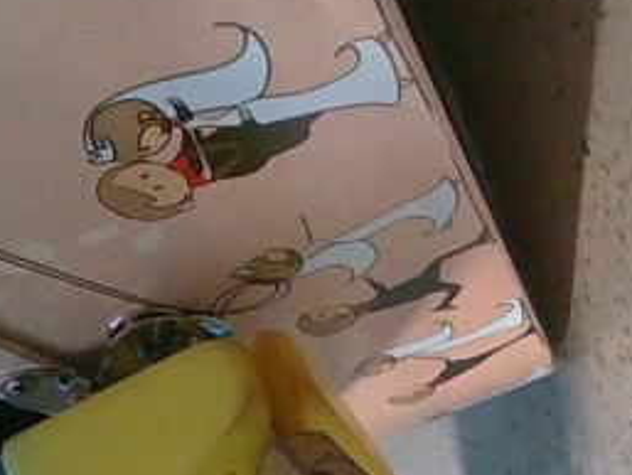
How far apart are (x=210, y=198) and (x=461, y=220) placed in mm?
48

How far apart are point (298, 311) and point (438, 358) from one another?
2.05 inches

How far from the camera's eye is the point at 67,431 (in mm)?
130

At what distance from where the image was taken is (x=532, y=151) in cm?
24.2

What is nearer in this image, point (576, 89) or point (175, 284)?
point (175, 284)

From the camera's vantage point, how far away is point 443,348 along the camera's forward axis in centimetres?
20.0

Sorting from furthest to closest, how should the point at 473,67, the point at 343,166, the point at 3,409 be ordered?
the point at 473,67 → the point at 3,409 → the point at 343,166

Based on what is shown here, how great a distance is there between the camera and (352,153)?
0.429 feet

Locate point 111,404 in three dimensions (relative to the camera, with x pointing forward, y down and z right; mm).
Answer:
(129, 22, -26)

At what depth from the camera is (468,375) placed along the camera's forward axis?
0.715 feet

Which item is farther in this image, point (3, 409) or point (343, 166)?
point (3, 409)

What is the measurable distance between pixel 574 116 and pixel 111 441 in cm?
13.1

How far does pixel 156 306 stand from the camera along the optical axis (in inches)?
5.66

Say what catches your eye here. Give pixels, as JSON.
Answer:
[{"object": "pink tin", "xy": [35, 13]}]

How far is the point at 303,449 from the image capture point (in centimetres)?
11.4

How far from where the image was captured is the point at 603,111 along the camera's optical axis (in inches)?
7.79

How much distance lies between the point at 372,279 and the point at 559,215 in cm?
8.7

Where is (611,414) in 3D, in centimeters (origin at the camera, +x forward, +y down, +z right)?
(22.6, 4.3, 7.2)
